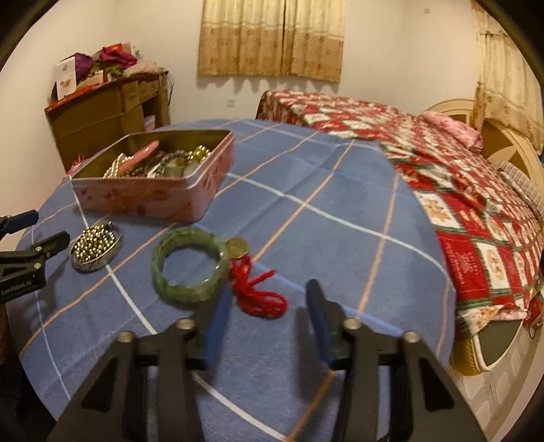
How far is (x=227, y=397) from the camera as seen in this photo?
8.5 cm

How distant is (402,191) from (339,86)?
2.431 meters

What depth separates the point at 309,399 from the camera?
3.29 inches

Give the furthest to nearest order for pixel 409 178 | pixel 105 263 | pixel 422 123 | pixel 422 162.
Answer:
pixel 422 123
pixel 422 162
pixel 409 178
pixel 105 263

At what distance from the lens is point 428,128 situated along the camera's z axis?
40.38 inches

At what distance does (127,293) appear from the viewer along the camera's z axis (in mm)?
132

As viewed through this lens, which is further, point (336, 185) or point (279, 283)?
point (336, 185)

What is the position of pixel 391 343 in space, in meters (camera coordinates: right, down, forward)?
(0.051, 0.045, 0.064)

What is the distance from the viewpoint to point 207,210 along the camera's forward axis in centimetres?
20.9

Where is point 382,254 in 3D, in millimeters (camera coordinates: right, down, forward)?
(104, 20, 164)

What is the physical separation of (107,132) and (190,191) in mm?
1203

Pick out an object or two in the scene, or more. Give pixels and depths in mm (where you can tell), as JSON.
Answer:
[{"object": "red cord", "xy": [262, 296]}, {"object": "green bangle", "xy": [189, 265]}, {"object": "red patterned quilt", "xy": [476, 211]}, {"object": "gold coin", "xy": [238, 248], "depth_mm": 172}]

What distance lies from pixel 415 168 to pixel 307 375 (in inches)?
15.50

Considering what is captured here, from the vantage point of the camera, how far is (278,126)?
406mm

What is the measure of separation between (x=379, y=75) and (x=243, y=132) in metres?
2.656

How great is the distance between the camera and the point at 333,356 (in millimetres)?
64

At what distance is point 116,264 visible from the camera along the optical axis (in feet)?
0.492

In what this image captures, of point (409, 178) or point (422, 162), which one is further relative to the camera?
point (422, 162)
